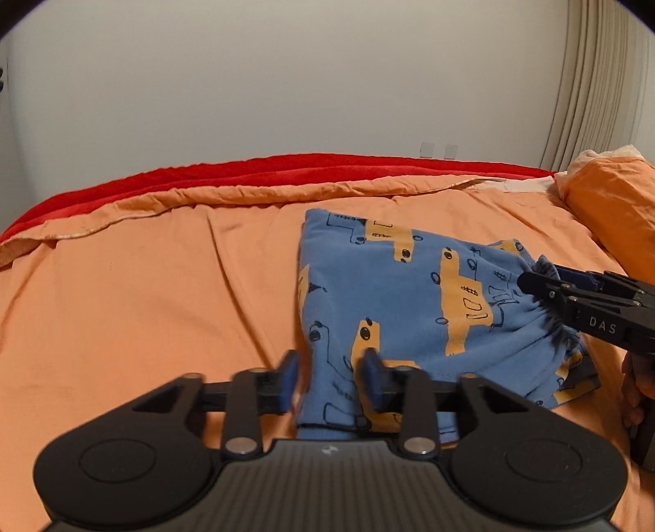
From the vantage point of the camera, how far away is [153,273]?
0.228 metres

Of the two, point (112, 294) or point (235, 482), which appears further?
point (112, 294)

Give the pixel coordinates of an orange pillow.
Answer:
(606, 205)

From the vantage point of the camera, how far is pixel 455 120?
138.3 cm

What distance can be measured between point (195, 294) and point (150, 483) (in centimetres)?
19.1

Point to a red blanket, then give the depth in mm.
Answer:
[246, 176], 394 mm

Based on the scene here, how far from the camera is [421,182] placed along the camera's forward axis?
0.396 metres

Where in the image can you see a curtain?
(598, 82)

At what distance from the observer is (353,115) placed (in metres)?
1.207

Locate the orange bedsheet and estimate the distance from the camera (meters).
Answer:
[143,295], 0.207 meters

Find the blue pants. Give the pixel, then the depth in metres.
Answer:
(409, 303), 0.200 metres

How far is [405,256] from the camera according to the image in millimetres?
229

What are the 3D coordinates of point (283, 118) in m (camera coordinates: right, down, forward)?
(-0.214, -0.680, 1.112)

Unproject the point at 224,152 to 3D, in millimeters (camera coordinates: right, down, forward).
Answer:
(-462, -540, 1117)

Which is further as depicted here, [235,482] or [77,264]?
[77,264]

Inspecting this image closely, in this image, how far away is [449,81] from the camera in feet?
3.967

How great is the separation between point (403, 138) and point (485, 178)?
1.038m

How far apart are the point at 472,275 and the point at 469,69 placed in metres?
1.581

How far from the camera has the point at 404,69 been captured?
1.113m

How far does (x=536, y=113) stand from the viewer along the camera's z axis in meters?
1.490

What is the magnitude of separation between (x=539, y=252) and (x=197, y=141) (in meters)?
1.210

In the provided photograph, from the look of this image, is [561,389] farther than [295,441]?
Yes
